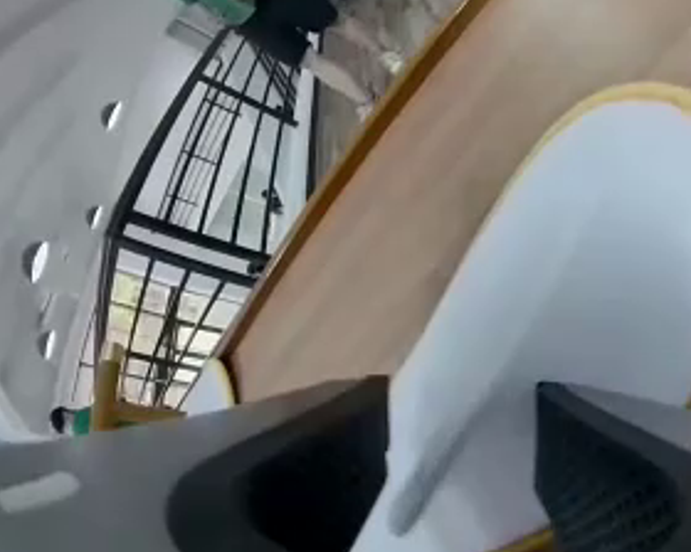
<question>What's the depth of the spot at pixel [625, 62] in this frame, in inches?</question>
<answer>3.7</answer>
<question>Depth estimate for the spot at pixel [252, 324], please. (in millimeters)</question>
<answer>387</answer>
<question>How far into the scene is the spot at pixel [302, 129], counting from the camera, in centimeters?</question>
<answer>284.3</answer>
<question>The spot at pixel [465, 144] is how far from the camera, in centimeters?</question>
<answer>17.1</answer>
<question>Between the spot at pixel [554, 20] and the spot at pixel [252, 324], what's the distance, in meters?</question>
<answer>0.358</answer>
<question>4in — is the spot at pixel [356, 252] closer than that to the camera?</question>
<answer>No.</answer>
